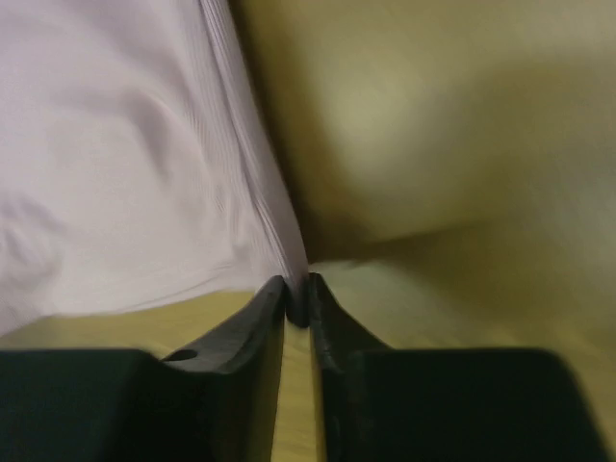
**Sideways move to line up with the cloth near (144,199), please. Use millimetres.**
78 mm left.

**Approach-axis distance from fingertips to the cloth near (144,199), please. Use millimetres.**
Approximately 56 mm.

